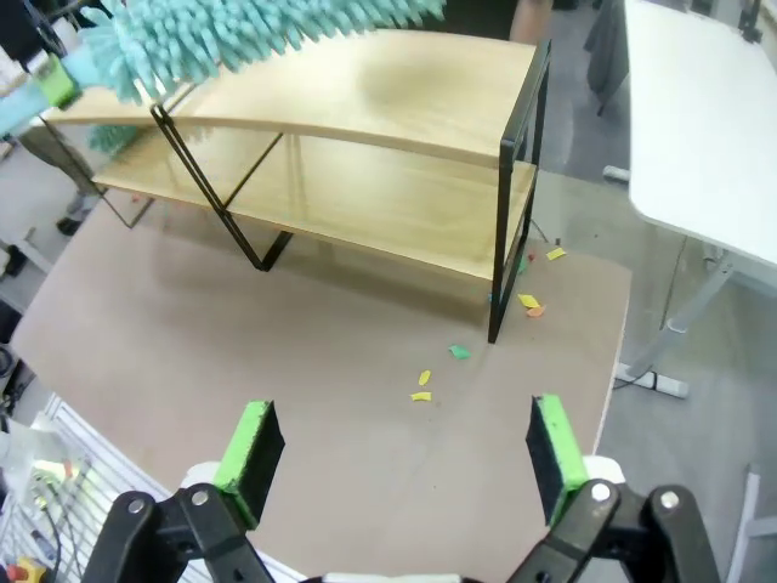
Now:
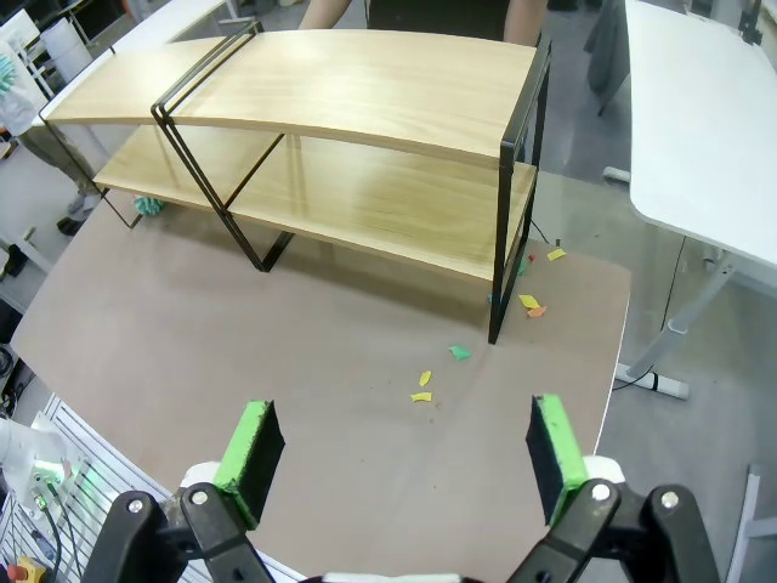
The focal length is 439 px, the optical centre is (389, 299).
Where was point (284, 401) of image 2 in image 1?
[283, 400]
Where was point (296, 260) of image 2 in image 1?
[296, 260]
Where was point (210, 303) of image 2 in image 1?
[210, 302]
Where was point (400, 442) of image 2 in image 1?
[399, 442]
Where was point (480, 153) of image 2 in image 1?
[479, 152]
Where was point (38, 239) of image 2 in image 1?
[37, 240]
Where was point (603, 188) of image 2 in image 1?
[603, 188]
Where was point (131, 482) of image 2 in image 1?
[132, 482]
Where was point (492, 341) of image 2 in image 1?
[491, 341]
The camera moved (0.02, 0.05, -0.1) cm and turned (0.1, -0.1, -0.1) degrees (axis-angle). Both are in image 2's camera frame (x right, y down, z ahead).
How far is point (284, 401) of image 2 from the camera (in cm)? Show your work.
Match in image 1: (283, 400)
Lens distortion: small
Without the rotation = (283, 400) rotated by (-0.1, 0.1, 0.1) degrees = (284, 401)
Disparity in x = 284 - 284 = 0 px, too small to triangulate
Depth ≈ 61.9 cm
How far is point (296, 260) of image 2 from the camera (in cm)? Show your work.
Match in image 1: (296, 260)
Lens distortion: small
Without the rotation = (296, 260) rotated by (-0.1, 0.1, 0.1) degrees = (297, 261)
Disparity in x = 297 - 296 = 1 px, too small to triangulate
Depth ≈ 74.4 cm
